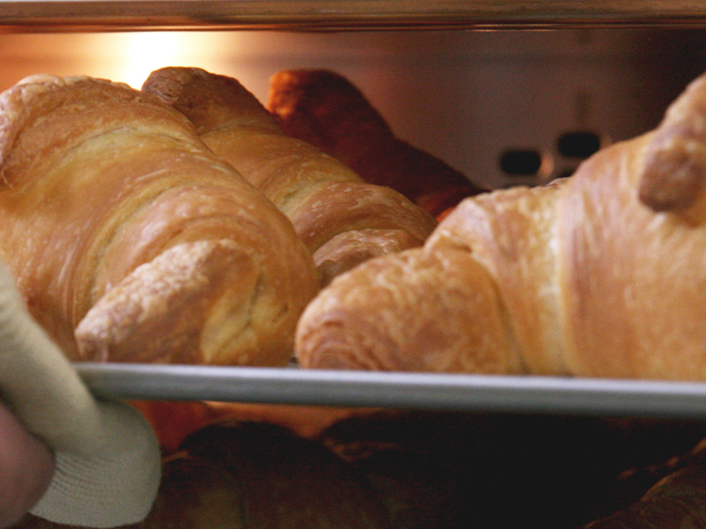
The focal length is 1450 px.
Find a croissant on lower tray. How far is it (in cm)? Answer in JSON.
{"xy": [120, 226], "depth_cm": 46.5}
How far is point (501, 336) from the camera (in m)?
0.418
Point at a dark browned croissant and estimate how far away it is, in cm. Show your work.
Pixel: (294, 173)
Endpoints: (155, 71), (399, 249)
Size in the image = √((399 − 155)² + (249 − 71)²) = 302 px
Real size ≈ 11.0 cm
Distance = focal length × real size / size in the image = 1450 × 11.0 / 302 = 52.8 cm
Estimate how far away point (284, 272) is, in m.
0.448
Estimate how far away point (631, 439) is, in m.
0.648
